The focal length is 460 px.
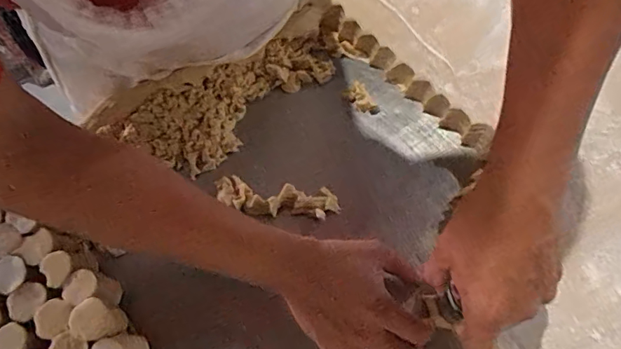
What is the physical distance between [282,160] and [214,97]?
17.7cm

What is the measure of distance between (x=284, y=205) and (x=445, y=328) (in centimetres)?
20.3

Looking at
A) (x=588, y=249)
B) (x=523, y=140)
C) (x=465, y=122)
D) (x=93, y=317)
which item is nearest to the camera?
(x=523, y=140)

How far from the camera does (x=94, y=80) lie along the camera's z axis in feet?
1.761

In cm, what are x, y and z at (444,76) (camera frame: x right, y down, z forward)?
(15.7, -11.5, 54.2)

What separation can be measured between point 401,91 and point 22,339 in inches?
18.69

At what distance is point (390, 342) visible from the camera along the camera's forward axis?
39.6cm

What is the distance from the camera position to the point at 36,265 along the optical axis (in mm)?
419

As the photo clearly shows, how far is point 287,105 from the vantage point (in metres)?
0.723

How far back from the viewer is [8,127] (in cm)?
35.7

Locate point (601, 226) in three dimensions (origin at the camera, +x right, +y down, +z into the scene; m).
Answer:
(0.282, 0.051, 0.449)

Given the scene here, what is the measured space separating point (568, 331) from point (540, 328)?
24 mm

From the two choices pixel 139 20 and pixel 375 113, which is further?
pixel 375 113

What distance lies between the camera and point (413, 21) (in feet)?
1.901

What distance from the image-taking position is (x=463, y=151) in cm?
54.5

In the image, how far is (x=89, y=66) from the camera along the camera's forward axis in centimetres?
51.6

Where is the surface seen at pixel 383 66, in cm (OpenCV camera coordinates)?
(9.2, -13.8, 58.9)

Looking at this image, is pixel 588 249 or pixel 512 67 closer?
pixel 512 67

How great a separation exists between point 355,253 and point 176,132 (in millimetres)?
255

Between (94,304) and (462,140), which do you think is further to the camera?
(462,140)

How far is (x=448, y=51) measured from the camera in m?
0.553

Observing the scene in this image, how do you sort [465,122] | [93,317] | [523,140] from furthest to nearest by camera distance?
[465,122] > [93,317] > [523,140]
